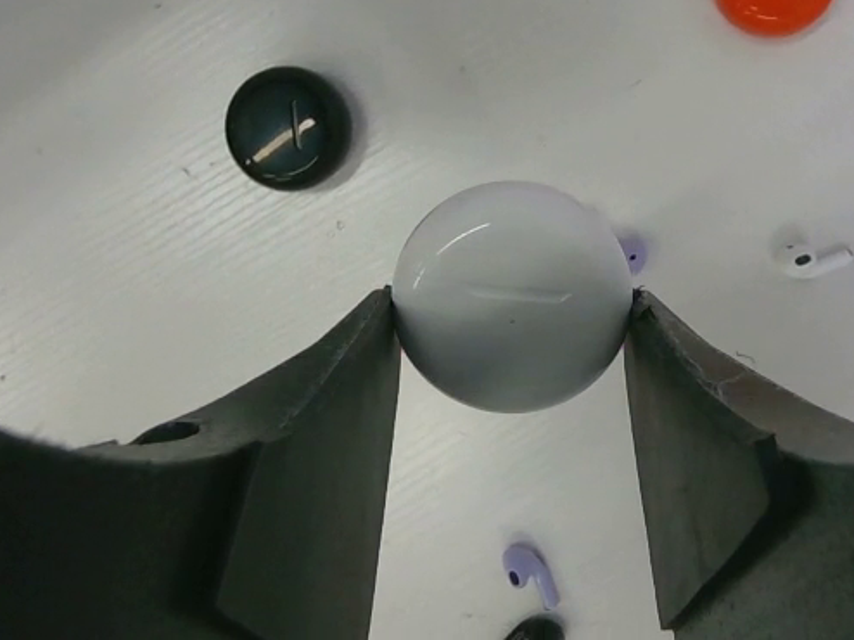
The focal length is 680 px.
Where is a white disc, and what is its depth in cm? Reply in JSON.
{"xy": [514, 277], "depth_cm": 12.8}
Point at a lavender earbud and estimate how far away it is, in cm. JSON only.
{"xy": [521, 561], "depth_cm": 27.7}
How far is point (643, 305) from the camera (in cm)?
13.1
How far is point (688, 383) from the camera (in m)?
0.09
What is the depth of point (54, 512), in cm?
3.9
